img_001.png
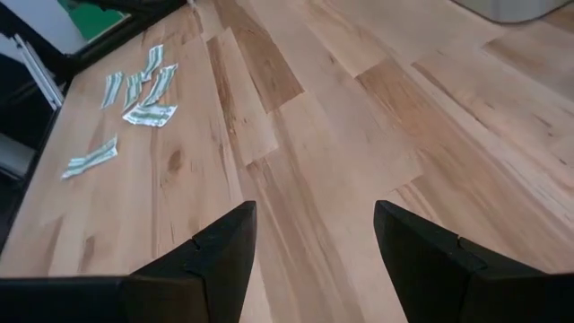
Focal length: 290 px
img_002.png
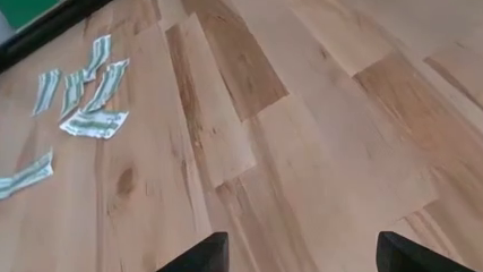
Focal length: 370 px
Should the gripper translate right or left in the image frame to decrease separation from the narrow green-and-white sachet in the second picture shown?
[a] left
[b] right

a

